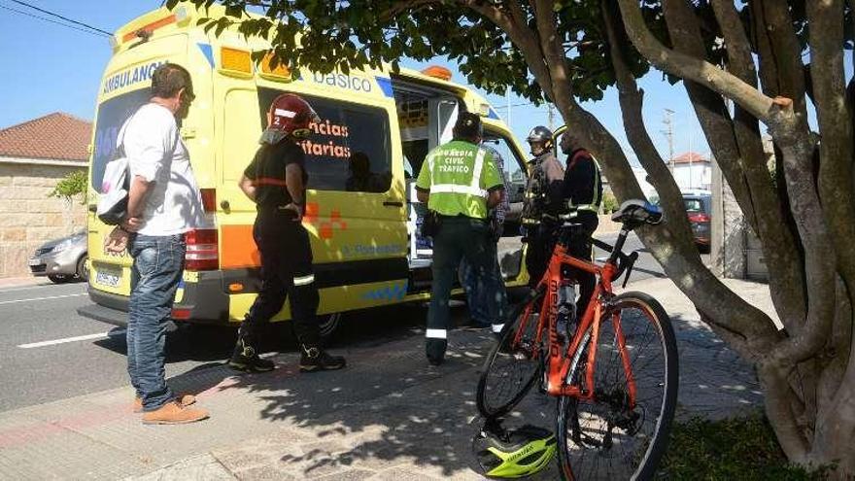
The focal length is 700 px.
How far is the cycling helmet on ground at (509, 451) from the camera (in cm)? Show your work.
Endpoints: (473, 449), (556, 445)
Actual size ≈ 36.3 cm
Apparent size = √((556 - 473)² + (449 - 445)²) = 83 px
Distance = focal length × actual size / apparent size = 700 × 36.3 / 83 = 306.1 cm
